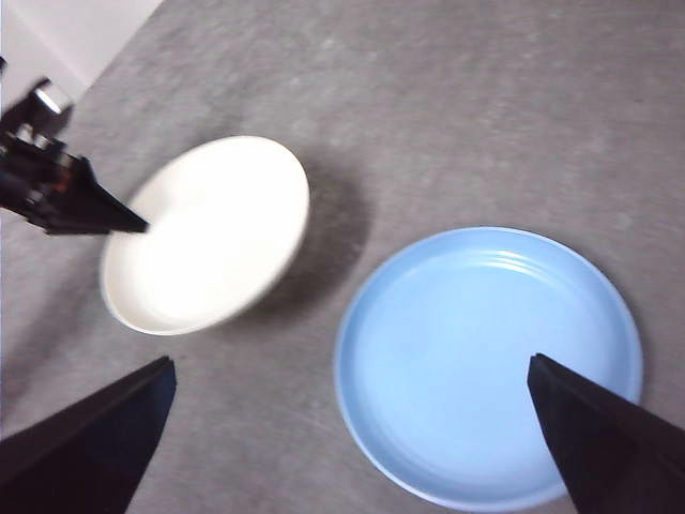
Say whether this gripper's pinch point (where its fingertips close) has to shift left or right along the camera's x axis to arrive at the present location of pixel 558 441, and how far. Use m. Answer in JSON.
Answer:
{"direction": "right", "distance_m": 0.045}

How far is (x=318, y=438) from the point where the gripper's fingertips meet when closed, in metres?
0.259

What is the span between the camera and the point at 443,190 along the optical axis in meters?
0.437

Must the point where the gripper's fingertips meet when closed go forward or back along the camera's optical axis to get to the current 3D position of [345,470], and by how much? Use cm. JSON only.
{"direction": "forward", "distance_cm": 21.8}

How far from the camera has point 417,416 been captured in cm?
33.8

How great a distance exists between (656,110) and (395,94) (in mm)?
246

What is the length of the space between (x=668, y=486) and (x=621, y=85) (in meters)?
0.444

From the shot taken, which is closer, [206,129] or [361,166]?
[361,166]

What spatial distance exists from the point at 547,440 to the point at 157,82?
0.747 m

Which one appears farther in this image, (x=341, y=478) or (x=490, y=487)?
(x=341, y=478)

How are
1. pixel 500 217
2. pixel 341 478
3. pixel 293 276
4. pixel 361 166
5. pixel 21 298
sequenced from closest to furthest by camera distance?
pixel 341 478, pixel 500 217, pixel 293 276, pixel 361 166, pixel 21 298

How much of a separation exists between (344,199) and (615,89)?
0.859ft

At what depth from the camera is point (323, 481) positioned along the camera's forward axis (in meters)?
0.342

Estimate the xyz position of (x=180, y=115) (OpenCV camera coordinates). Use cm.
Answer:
(-22.9, -18.8, 64.9)

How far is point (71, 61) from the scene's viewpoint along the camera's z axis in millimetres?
1312

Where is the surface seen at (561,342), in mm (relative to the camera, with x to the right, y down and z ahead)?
(144, 59, 332)

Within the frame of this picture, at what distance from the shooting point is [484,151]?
44.4 cm

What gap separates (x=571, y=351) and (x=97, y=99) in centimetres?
75.1

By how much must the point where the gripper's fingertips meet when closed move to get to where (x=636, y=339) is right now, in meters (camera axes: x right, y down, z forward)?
(0.175, 0.022, 0.176)

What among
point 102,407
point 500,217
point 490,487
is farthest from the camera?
point 500,217

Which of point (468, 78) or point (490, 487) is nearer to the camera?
point (490, 487)

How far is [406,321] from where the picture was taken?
37.3cm

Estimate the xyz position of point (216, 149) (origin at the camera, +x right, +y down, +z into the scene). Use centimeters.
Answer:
(-13.0, -10.3, 46.7)

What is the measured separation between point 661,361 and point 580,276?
0.071 metres

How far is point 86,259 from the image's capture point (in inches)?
22.00

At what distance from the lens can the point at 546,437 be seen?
0.113m

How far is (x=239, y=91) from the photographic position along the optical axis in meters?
0.631
